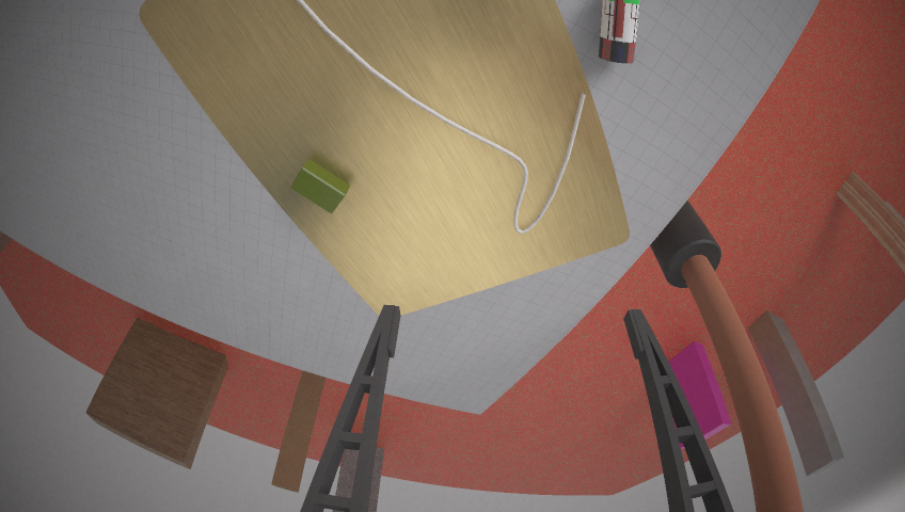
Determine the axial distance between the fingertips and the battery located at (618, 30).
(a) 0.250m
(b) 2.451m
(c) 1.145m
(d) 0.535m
a
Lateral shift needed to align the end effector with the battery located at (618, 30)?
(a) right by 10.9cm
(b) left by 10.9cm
a
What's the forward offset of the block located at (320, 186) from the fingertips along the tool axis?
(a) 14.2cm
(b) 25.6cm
b
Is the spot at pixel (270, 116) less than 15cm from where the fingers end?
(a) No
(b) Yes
a
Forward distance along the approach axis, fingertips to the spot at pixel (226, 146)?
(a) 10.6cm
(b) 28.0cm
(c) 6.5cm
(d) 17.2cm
b
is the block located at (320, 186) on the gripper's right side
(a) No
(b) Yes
a
